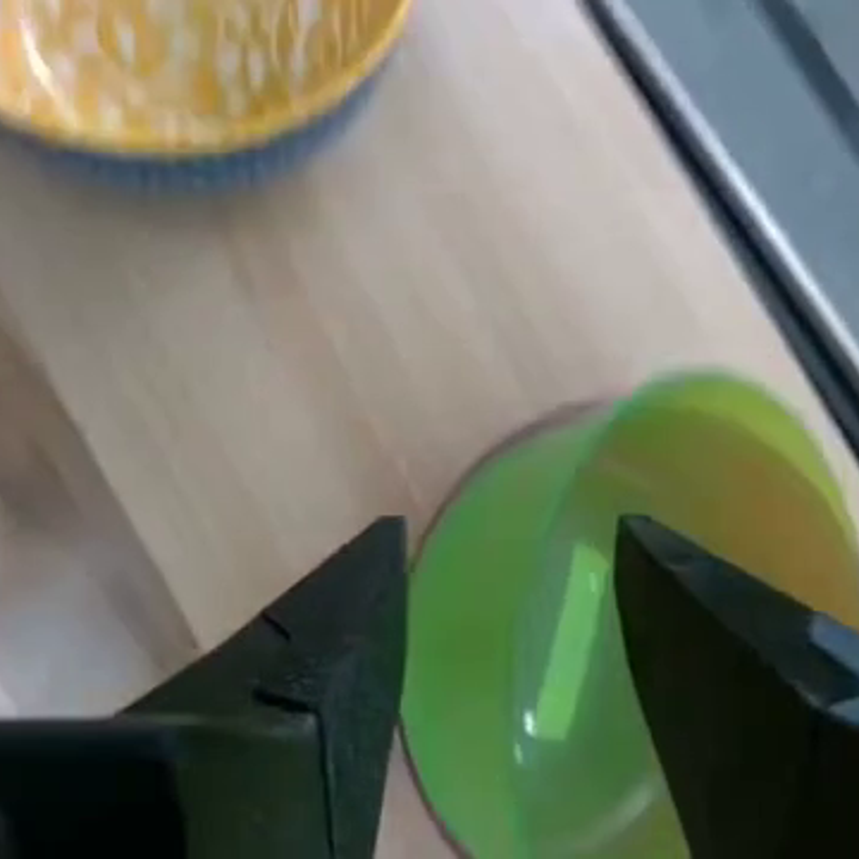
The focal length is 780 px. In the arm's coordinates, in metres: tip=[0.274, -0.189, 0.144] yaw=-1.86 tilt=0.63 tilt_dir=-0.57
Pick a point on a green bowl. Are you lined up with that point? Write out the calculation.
Green bowl: at (499, 614)
Where the gripper would land, going straight down: (463, 582)
Gap right in the picture: about 0.007 m
Gap up in the picture: about -0.006 m
Picture right, in the arm's axes = (cos(yaw), sin(yaw)) = (cos(-1.86), sin(-1.86)) = (-0.285, -0.958)
Picture up, in the arm's axes = (-sin(yaw), cos(yaw)) = (0.958, -0.285)
Move = gap right * picture right + gap up * picture up = 0.007 * (-0.285, -0.958) + (-0.006) * (0.958, -0.285) = (-0.008, -0.005) m
New position = tip + move = (0.274, -0.189) + (-0.008, -0.005) = (0.266, -0.194) m
Length of the move = sqrt((-0.008)^2 + (-0.005)^2) = 0.009 m
Lined up (within 0.02 m)? 0.009 < 0.02, so yes
